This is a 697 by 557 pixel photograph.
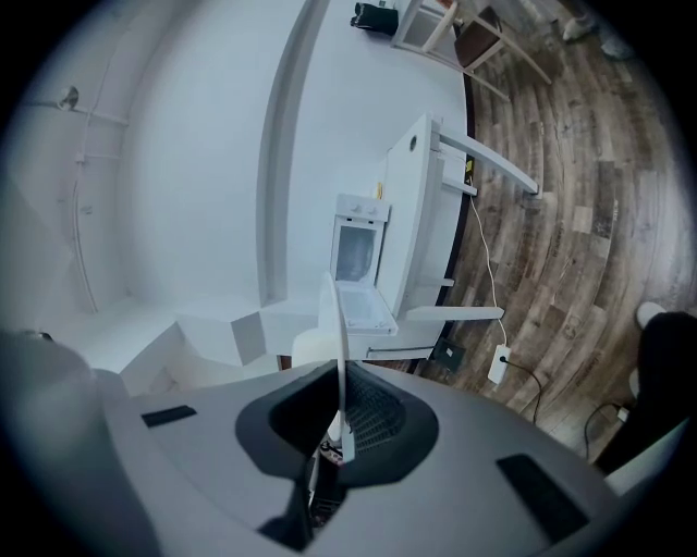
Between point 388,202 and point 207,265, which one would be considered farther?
point 207,265

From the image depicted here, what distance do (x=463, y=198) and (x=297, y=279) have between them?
1.421m

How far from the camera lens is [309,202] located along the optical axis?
985mm

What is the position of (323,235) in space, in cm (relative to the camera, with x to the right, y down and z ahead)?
(-16.3, -29.0, 106.6)

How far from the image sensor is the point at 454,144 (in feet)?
1.508

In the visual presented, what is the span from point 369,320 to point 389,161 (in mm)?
821

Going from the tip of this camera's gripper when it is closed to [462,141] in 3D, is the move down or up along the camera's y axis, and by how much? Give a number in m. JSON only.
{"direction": "up", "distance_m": 0.574}

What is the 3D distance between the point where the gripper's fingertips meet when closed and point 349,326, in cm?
41.6

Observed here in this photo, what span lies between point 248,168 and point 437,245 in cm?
137.4

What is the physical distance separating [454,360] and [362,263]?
1054 mm

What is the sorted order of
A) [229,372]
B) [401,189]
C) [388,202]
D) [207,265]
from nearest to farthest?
[401,189] < [388,202] < [207,265] < [229,372]

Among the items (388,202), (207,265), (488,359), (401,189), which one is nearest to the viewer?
(401,189)

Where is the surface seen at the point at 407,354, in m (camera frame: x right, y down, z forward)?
(0.479, 0.609, 1.221)

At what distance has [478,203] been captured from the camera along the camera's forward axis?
3.236 feet

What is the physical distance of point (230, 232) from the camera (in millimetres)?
857

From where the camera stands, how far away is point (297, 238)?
41.70 inches

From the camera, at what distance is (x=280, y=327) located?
107.7cm

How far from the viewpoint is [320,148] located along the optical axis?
867mm

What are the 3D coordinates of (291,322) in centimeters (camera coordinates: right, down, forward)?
(-39.0, 29.7, 106.8)

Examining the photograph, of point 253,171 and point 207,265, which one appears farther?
point 207,265

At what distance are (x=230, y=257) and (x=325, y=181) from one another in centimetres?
77.2

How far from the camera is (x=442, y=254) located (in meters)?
1.201

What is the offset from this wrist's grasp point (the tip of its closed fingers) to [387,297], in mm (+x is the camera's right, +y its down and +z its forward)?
(173, 27, 586)

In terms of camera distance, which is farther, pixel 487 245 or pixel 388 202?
pixel 487 245

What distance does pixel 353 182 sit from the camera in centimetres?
95.9

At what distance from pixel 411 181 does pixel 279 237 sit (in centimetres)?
87.1

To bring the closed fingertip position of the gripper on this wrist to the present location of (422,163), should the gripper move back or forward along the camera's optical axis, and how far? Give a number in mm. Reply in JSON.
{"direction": "forward", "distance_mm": 340}
